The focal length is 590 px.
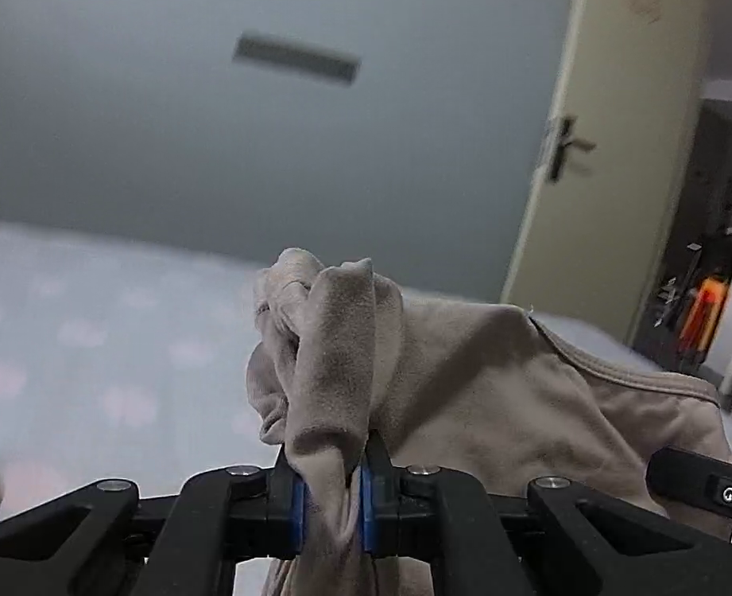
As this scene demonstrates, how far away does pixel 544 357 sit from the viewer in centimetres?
19.0

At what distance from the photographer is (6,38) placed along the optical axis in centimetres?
152.8

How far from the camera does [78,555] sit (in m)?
0.068

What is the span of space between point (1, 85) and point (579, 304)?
227.7 cm

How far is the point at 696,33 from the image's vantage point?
2.170 m

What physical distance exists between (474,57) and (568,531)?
2.129 m

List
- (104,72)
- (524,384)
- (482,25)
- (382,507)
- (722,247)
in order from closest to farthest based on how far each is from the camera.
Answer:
(382,507) < (524,384) < (104,72) < (482,25) < (722,247)

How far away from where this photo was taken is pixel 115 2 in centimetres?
161.2

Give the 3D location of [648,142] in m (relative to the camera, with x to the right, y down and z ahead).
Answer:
(1.181, -0.643, 2.220)

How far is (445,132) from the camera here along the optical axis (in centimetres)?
202.6

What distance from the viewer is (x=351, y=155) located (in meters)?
1.965

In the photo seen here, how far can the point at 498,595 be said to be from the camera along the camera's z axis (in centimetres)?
6.5

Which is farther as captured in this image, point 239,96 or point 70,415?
point 239,96

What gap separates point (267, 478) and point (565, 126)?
7.254 ft

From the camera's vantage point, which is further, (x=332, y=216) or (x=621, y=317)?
(x=621, y=317)

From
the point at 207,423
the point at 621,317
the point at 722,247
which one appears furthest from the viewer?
the point at 722,247

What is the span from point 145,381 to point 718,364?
3117 mm

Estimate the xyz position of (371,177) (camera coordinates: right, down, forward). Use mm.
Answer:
(21, -408, 1998)

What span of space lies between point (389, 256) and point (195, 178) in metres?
0.716

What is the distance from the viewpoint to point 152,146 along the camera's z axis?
1.776 metres

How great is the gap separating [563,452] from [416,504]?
99mm

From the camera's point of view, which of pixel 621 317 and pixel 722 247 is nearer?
pixel 621 317

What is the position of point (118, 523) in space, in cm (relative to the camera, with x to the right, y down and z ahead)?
(-3.7, 3.4, 8.0)
